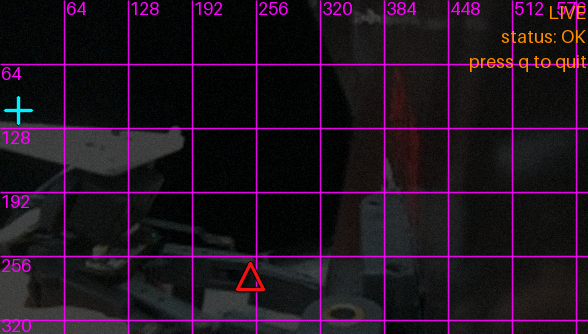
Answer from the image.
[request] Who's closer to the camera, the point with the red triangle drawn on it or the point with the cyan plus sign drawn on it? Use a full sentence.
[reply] Between the point with the red triangle drawn on it and the point with the cyan plus sign drawn on it, the one that comes first in depth is the point with the red triangle drawn on it.
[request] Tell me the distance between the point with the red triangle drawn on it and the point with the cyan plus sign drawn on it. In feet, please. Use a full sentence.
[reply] A string stretched from the point with the red triangle drawn on it to the point with the cyan plus sign drawn on it would measure 3ft.
